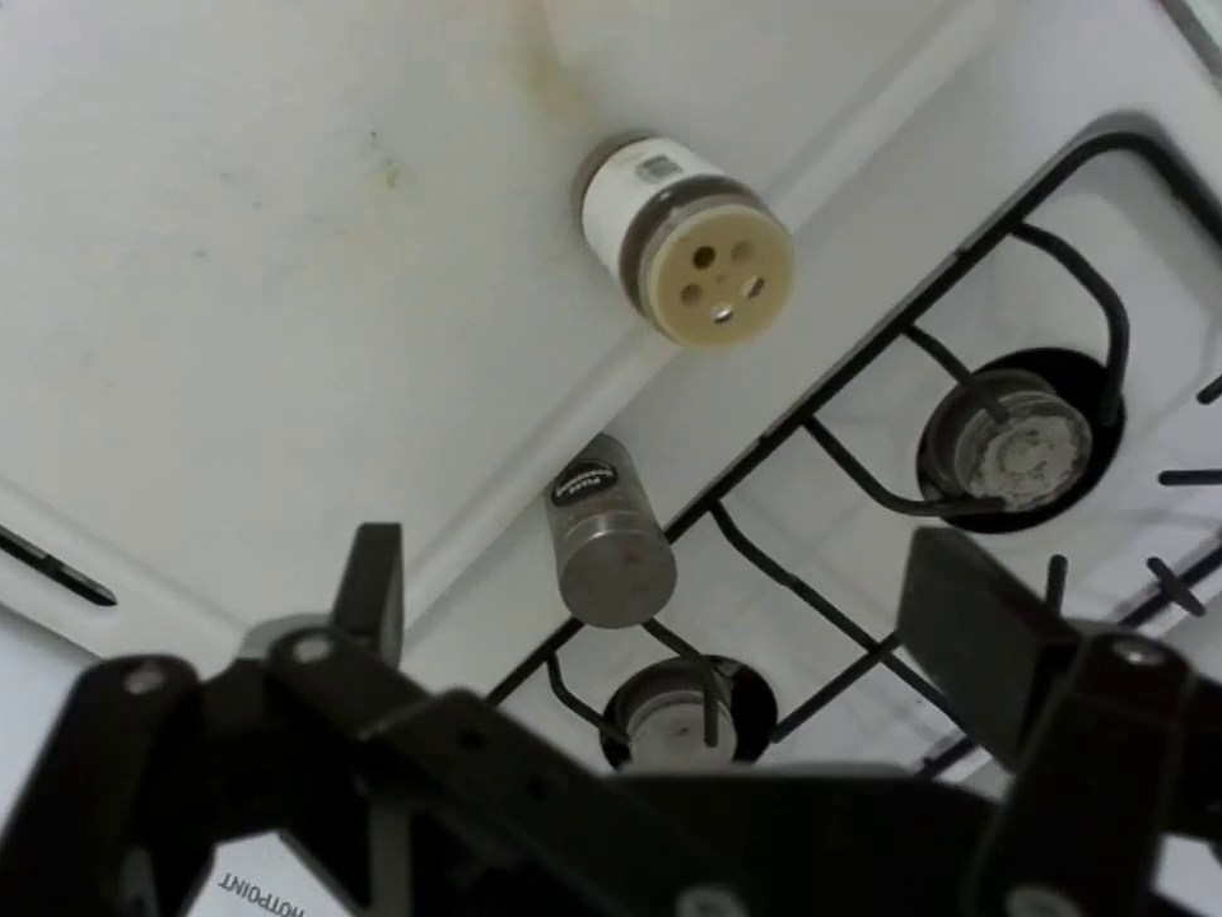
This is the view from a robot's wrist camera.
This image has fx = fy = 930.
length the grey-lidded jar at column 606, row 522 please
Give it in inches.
That's around 2.9 inches.
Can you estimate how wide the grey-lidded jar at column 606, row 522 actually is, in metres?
Something like 0.040 metres.
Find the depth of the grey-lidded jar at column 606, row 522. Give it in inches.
The grey-lidded jar at column 606, row 522 sits about 13.9 inches away.
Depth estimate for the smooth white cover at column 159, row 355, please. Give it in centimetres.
Estimated at 35.7 centimetres.
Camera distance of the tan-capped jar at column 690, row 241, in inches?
About 9.4 inches from the camera.
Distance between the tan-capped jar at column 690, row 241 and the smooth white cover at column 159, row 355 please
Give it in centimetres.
About 21.2 centimetres, straight-line.
